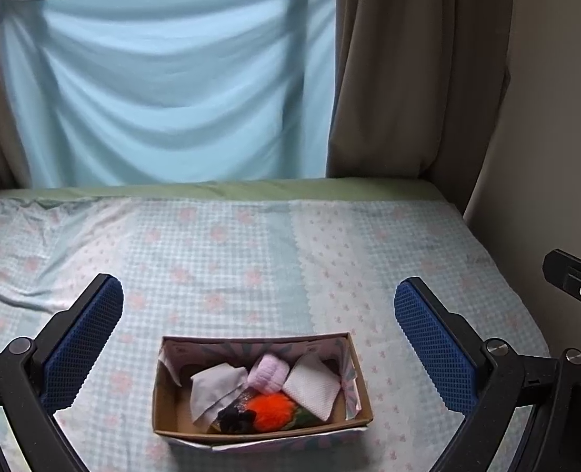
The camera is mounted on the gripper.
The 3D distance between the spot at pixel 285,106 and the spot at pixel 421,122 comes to 47.0 centimetres.
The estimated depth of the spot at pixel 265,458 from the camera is 43.4 centimetres.
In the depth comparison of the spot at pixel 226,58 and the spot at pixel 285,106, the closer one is the spot at pixel 226,58.
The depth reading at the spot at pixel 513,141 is 80.2 centimetres.
